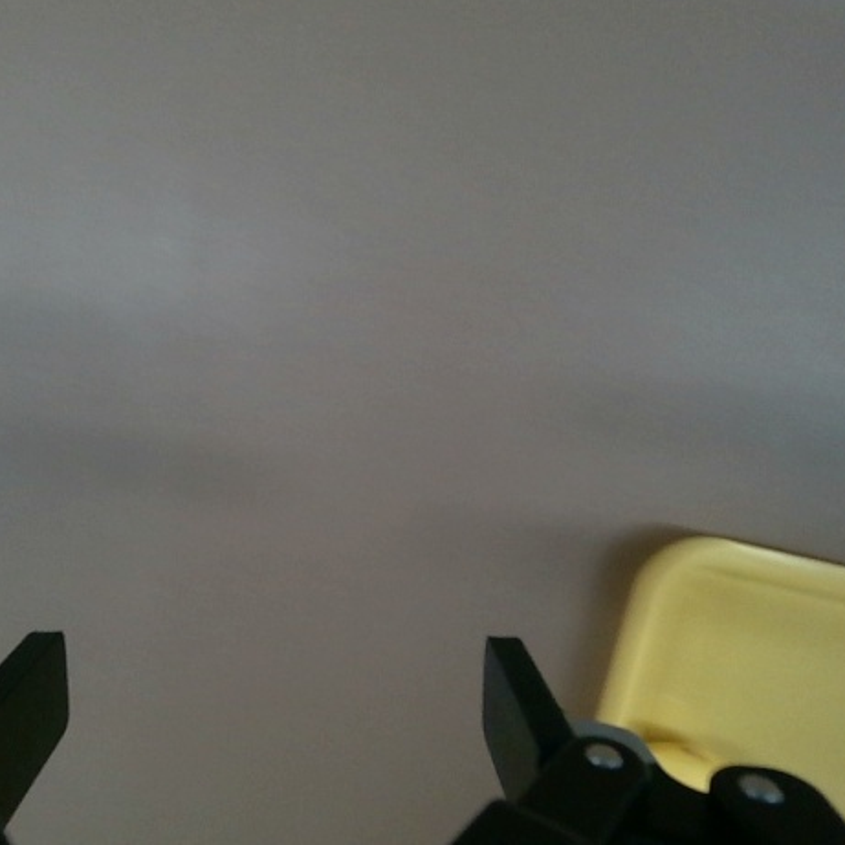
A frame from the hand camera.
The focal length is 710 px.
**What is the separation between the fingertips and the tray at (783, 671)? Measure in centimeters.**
34.3

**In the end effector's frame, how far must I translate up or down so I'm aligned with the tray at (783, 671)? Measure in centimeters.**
9.5 down

